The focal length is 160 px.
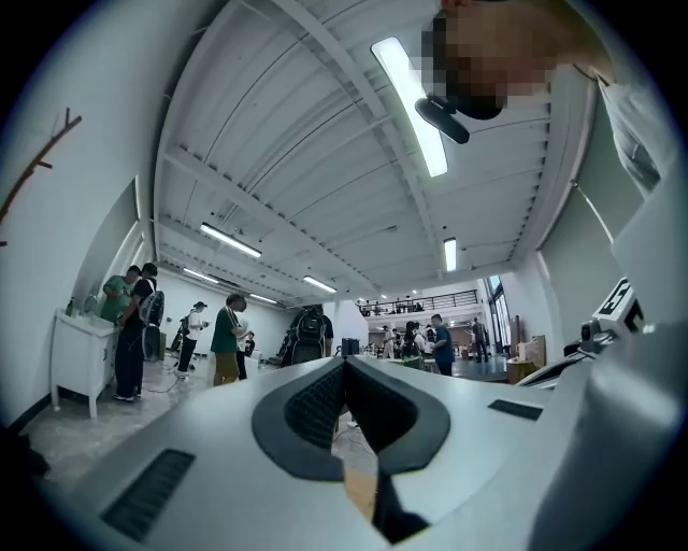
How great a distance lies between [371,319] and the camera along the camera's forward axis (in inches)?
238.92

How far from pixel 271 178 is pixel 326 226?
114.7cm

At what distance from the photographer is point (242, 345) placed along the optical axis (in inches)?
105.48

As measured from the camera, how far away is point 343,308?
596.7cm

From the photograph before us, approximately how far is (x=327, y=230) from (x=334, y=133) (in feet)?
5.204

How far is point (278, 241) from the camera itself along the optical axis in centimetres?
311.0

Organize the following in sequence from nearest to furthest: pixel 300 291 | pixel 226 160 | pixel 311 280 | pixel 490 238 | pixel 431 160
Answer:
pixel 431 160 → pixel 226 160 → pixel 490 238 → pixel 311 280 → pixel 300 291

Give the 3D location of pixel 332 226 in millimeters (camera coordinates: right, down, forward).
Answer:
(-154, -835, 2645)

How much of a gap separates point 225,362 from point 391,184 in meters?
3.200

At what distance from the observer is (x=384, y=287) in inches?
192.79

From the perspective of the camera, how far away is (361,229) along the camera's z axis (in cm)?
268.4

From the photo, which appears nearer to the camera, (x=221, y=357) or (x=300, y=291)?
(x=221, y=357)

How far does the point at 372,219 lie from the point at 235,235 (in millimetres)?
2680

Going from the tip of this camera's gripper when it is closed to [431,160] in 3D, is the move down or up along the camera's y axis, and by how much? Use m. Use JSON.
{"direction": "up", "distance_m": 1.069}

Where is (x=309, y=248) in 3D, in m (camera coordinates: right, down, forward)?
(-0.606, -0.523, 2.934)

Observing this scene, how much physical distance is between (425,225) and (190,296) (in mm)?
6685

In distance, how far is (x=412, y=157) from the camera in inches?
57.82

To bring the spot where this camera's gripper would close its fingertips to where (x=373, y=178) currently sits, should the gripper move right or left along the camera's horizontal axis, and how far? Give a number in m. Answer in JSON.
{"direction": "right", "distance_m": 0.377}

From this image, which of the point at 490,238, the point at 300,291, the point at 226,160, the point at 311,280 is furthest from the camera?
the point at 300,291

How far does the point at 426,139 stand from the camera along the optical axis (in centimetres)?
98.1

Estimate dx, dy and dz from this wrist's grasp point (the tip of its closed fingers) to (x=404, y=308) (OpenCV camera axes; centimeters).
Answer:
(239.0, 117.0, 579.1)

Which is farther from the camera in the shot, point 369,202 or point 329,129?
point 369,202

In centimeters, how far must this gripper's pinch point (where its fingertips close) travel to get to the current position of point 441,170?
176.3

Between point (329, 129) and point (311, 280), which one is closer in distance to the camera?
point (329, 129)

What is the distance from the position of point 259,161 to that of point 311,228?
1.339 meters

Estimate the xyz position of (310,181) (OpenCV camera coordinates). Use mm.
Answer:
(-402, -1205, 1865)

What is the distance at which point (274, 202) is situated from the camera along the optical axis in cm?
218.8
